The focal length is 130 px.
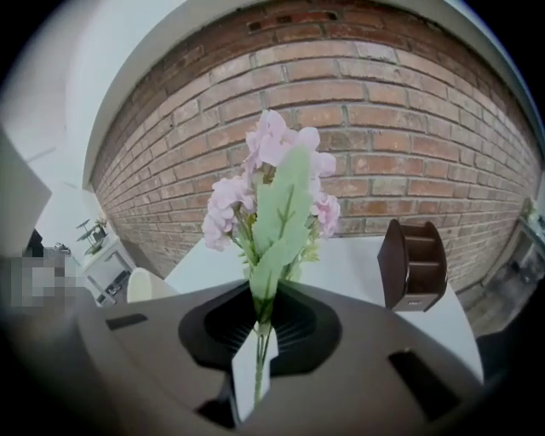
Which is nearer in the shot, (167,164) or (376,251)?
(376,251)

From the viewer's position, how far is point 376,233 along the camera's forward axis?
0.335m

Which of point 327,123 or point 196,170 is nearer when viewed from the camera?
point 327,123

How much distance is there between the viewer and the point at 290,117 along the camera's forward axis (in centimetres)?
25.1

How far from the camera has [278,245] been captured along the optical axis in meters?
0.088

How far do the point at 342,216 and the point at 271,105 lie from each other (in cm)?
34.7

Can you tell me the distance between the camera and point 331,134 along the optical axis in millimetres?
248

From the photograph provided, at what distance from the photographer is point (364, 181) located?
0.918 ft

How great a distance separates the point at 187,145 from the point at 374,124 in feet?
1.693

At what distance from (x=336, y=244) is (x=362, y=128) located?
1.041 feet

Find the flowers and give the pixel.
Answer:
(274,184)

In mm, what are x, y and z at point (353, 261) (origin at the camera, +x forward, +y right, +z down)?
(292, 225, 114)

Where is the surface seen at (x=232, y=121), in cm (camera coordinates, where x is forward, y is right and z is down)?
(28.1, -9.0, -24.8)

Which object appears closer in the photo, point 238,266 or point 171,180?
point 238,266

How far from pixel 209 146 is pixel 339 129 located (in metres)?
0.346

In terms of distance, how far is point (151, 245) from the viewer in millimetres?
798

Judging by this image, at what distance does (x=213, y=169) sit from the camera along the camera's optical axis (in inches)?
14.29

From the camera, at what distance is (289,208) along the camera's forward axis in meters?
0.083
